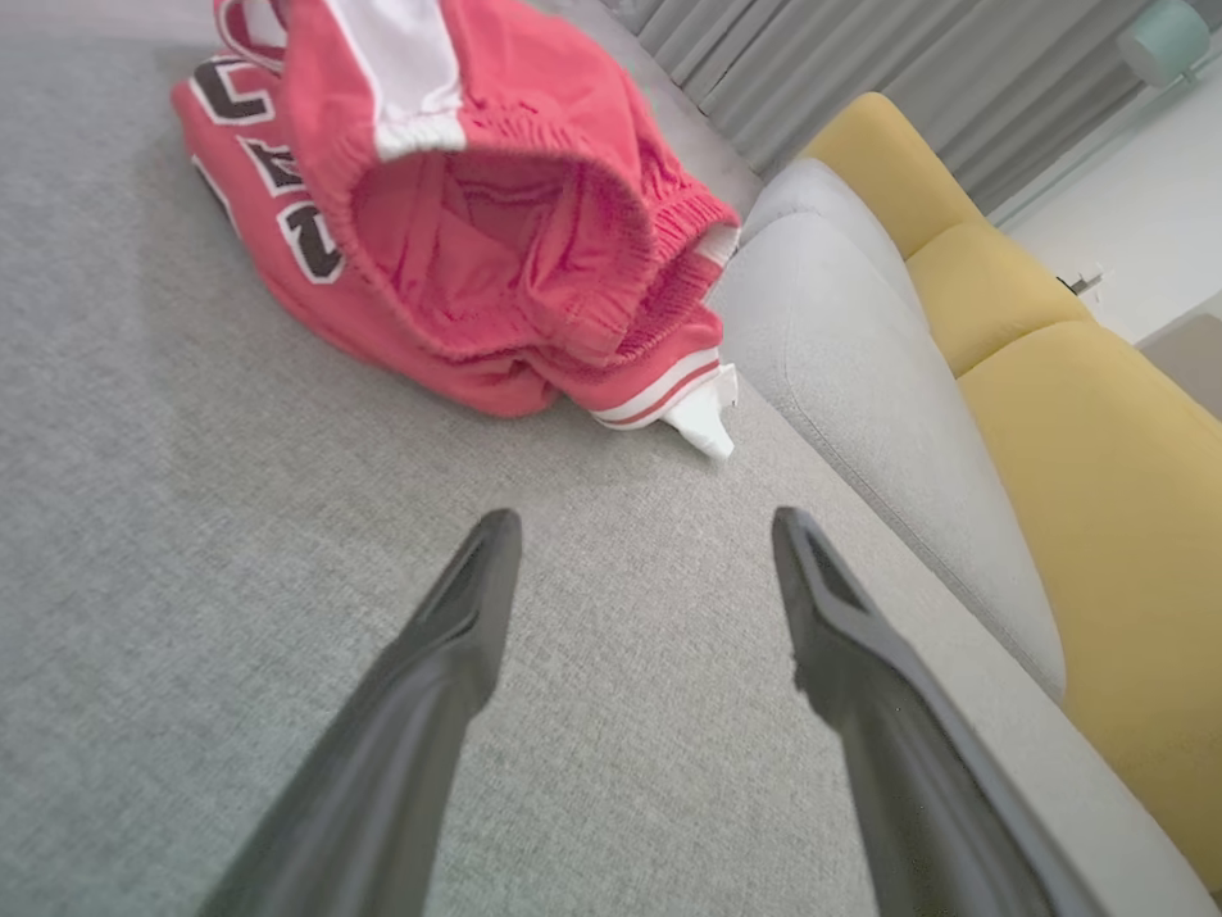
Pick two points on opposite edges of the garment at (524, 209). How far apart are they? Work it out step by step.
Actual span ≈ 15.5 cm
Edge pixels: (223, 203), (734, 214)
Apparent span = √((734 − 223)² + (214 − 203)²) = 511 px
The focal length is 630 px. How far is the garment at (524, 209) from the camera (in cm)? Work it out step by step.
Distance from the camera = focal length × actual span ÷ apparent span = 630 × 15.5 ÷ 511 = 19.1 cm
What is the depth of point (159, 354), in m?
0.155
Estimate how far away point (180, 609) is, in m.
0.130
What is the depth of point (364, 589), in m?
0.157
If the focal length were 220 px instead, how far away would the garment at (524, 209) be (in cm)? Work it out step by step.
Distance from the camera = focal length × actual span ÷ apparent span = 220 × 15.5 ÷ 511 = 6.7 cm
